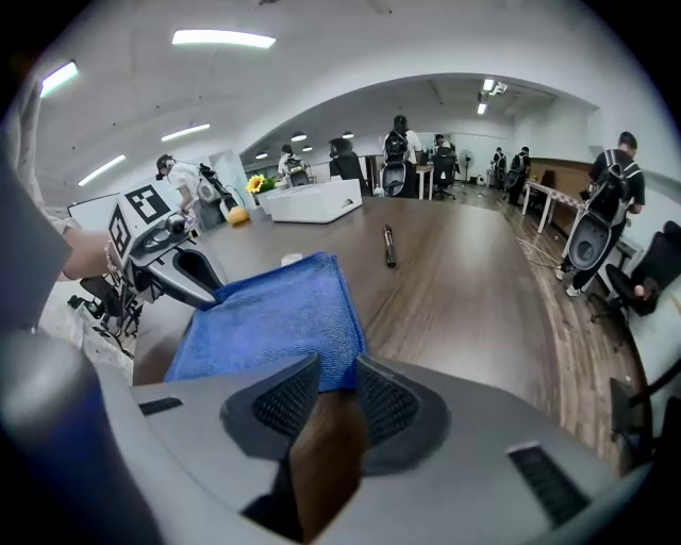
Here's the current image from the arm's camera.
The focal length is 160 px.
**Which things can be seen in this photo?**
In view are a cloth, a pen-like object, a flower, a white box, a table, grippers, office chairs, ceiling lights and several people wearing backpacks.

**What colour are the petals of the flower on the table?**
Yellow

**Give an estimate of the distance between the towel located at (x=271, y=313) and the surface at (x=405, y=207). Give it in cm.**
In the real scene, the towel located at (x=271, y=313) and the surface at (x=405, y=207) are separated by 45.8 cm, point to point.

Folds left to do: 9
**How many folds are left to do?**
There are 9 folds left to do.

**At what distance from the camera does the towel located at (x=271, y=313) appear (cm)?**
The towel located at (x=271, y=313) has a depth from the camera of 14.8 cm.

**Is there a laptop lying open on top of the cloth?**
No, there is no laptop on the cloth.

